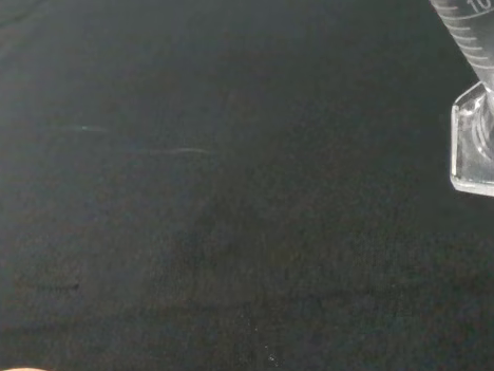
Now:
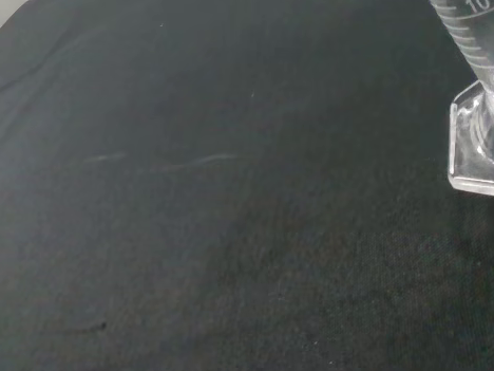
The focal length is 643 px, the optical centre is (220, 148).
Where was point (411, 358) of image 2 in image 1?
[329, 353]
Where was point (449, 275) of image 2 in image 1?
[369, 291]
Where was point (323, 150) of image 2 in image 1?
[285, 162]
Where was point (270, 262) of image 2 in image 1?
[228, 255]
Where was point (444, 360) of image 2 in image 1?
[354, 359]
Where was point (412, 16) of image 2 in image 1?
[378, 51]
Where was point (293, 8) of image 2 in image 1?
[277, 16]
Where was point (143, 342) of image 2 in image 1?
[110, 307]
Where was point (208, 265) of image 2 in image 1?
[174, 248]
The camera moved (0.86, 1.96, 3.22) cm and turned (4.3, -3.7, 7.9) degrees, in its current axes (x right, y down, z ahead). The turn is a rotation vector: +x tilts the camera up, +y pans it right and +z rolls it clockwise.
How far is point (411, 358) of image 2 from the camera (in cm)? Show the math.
Match in image 1: (329, 353)
Lens distortion: small
With the camera's turn undone = (329, 353) rotated by (-4.3, 3.7, -7.9) degrees = (408, 390)
Shift in y = 390 − 358 = 32 px
Pixels from centre = 390 − 148 = 242 px
Depth = (focal length × move down − pixels from centre × move ahead) / shift = (643 × 1.96 − 242 × 3.22) / 32 = (1260.28 − 779.24) / 32 = 481.04 / 32 = 15.0 cm
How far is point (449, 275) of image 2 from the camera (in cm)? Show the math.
Match in image 1: (369, 291)
Lens distortion: small
With the camera's turn undone = (369, 291) rotated by (-4.3, 3.7, -7.9) degrees = (439, 320)
Shift in y = 320 − 275 = 45 px
Pixels from centre = 320 − 148 = 172 px
Depth = (focal length × move down − pixels from centre × move ahead) / shift = (643 × 1.96 − 172 × 3.22) / 45 = (1260.28 − 553.84) / 45 = 706.44 / 45 = 15.7 cm
